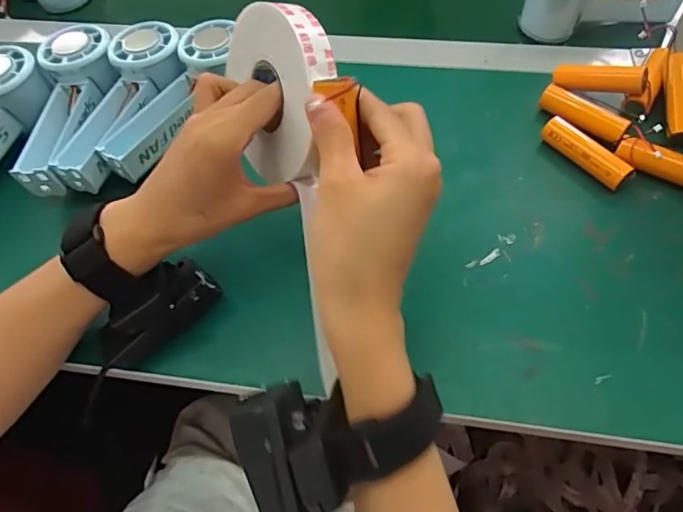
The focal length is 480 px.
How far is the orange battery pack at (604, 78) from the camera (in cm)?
40.1
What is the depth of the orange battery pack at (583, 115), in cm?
39.7
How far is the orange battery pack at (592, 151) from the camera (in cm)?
37.2
